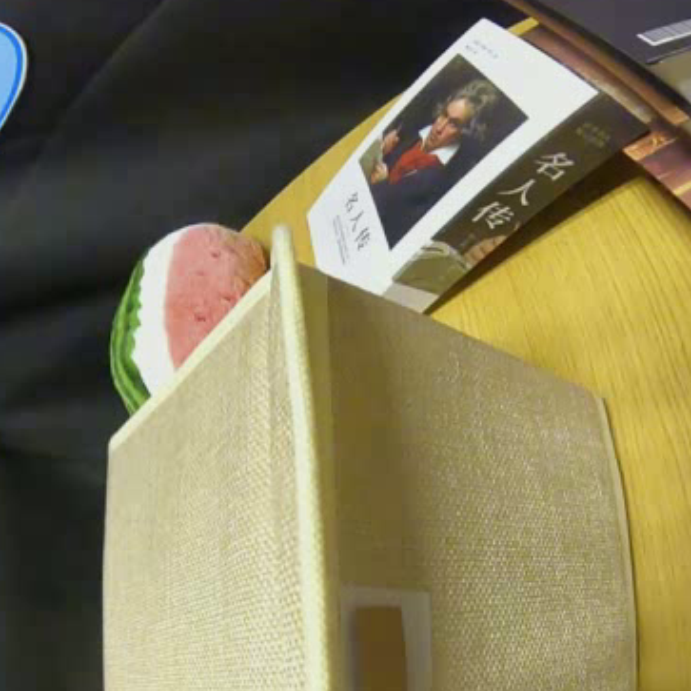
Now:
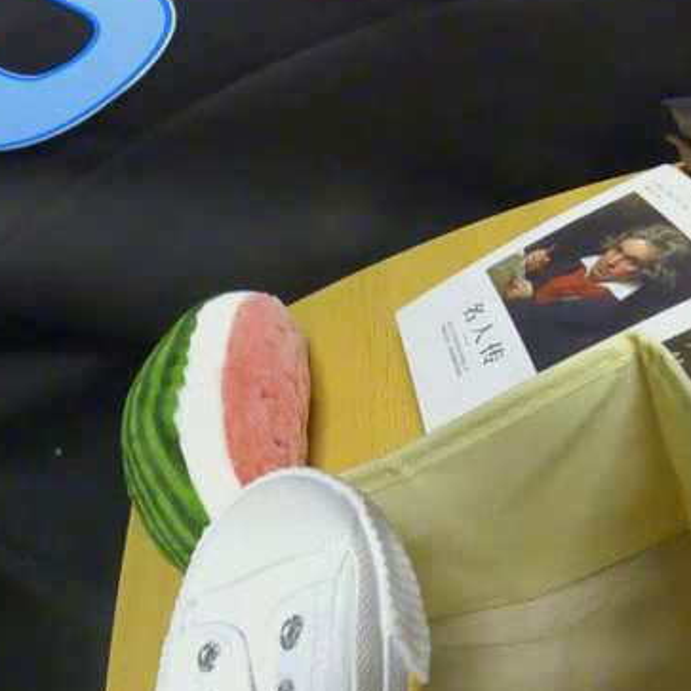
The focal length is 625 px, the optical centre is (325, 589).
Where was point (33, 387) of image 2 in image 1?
[76, 335]
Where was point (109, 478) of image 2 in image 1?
hidden
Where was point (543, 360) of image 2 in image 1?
[394, 237]
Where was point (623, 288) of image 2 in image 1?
[447, 152]
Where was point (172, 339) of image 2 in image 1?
[129, 288]
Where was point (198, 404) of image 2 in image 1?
[151, 340]
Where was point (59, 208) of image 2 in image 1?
[25, 194]
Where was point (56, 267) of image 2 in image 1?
[47, 238]
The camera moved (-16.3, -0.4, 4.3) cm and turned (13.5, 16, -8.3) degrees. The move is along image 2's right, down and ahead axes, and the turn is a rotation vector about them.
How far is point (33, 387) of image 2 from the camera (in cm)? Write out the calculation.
In image 1: (76, 335)
Lens distortion: too large to triangulate
Depth by eye: about 79.0 cm
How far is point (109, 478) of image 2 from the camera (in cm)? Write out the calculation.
In image 1: hidden, so can't triangulate
Depth by eye: about 99.2 cm
